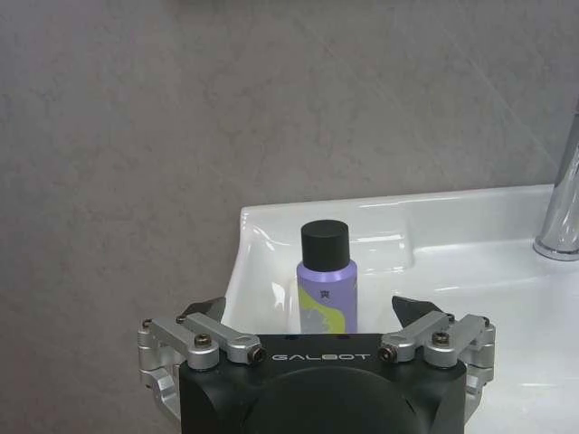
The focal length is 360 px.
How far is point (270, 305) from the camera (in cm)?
36.6
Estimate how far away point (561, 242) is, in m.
0.425
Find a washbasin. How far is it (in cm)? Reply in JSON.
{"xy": [455, 250], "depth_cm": 46.2}
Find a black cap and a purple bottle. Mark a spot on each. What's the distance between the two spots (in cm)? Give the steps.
Black cap: pixel (324, 237), depth ~ 23.7 cm
Purple bottle: pixel (327, 270), depth ~ 24.1 cm
Gap across the image ~ 2.3 cm
Depth gap = 24.1 - 23.7 = 0.4 cm
Distance = sqrt(gap across the image**2 + depth gap**2) = sqrt(2.3**2 + 0.4**2) = 2.3 cm
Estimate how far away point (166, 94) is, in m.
0.424
